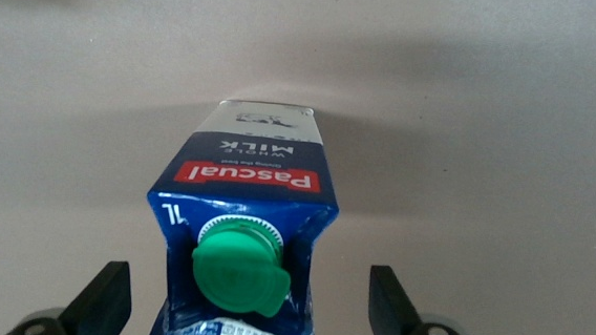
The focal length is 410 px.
(1) Does the green cap seen at x=238, y=273 have a width larger than 2.3 inches? Answer yes or no.
Solution: no
(2) Depth of the green cap seen at x=238, y=273 from the viewer? A rough figure will do. Reply in plain English.
Solution: About 6 inches from the camera.
